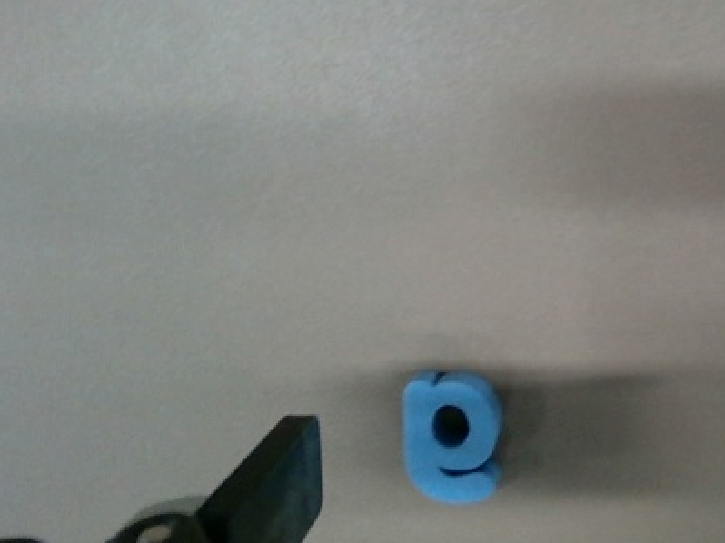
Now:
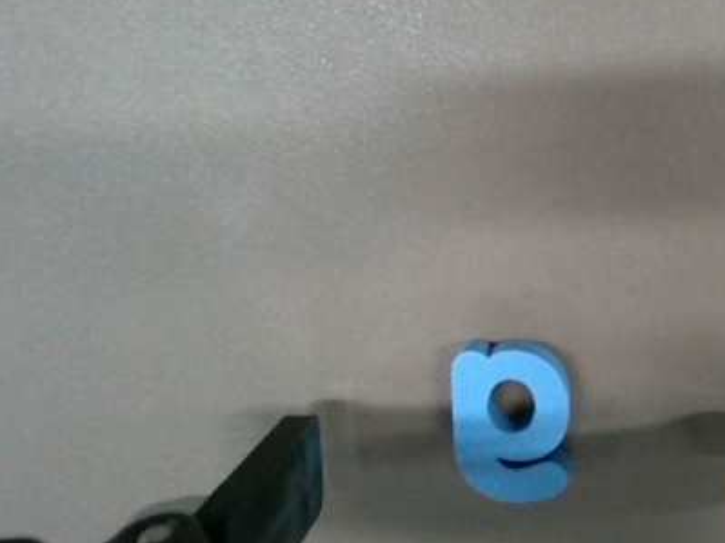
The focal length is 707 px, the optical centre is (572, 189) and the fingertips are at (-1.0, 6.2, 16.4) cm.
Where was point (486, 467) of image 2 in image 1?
[429, 474]
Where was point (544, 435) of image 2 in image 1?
[477, 450]
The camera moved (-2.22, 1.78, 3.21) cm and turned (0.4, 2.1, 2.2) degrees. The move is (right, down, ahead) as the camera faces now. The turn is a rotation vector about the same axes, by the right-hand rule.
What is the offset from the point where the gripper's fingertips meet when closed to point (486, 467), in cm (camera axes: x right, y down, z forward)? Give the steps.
In image 1: (429, 474)
Lens distortion: small
Without the rotation = (429, 474) rotated by (-0.4, -2.1, -2.2) degrees = (413, 488)
Parallax in x = 413 − 486 = -73 px
Pixels from centre = 413 − 572 = -159 px
Depth = (focal length × move right − pixels from centre × move ahead) ÷ parallax = (707 × (-2.22) − (-159) × 3.21) ÷ (-73) = (-1569.54 − (-510.39)) ÷ (-73) = -1059.15 ÷ (-73) = 14.5 cm
Right of the camera = (x − centre x) × depth ÷ focal length = (486 − 572) × 14.5 ÷ 707 = -1.8 cm
Down from the camera = (y − centre y) × depth ÷ focal length = (467 − 189) × 14.5 ÷ 707 = 5.7 cm
From the fingertips = (right, down, depth) − fingertips = (-1.8, 5.7, 14.5) − (-1.0, 6.2, 16.4) = (-0.8, -0.5, -1.9) cm
If I closed now, would that point be between the fingertips? yes
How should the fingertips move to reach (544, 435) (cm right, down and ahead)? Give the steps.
In image 1: (477, 450)
Lens distortion: small
Without the rotation = (477, 450) rotated by (-0.4, -2.1, -2.2) degrees = (460, 461)
Parallax in x = 460 − 544 = -84 px
Pixels from centre = 460 − 572 = -112 px
Depth = (focal length × move right − pixels from centre × move ahead) ÷ parallax = (707 × (-2.22) − (-112) × 3.21) ÷ (-84) = (-1569.54 − (-359.52)) ÷ (-84) = -1210.02 ÷ (-84) = 14.4 cm
Right of the camera = (x − centre x) × depth ÷ focal length = (544 − 572) × 14.4 ÷ 707 = -0.6 cm
Down from the camera = (y − centre y) × depth ÷ focal length = (435 − 189) × 14.4 ÷ 707 = 5.0 cm
From the fingertips = (right, down, depth) − fingertips = (-0.6, 5.0, 14.4) − (-1.0, 6.2, 16.4) = (0.4, -1.2, -2.0) cm
If I closed now, would that point be between the fingertips? maybe
